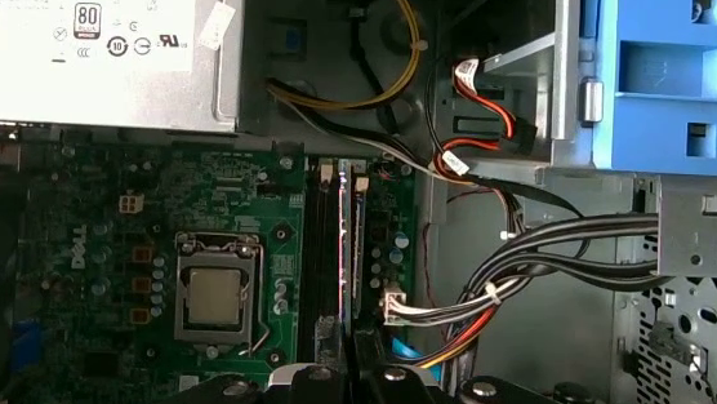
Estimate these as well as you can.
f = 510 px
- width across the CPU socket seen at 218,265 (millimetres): 46
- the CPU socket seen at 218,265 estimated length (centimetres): 6.6
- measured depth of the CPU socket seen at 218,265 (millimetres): 304
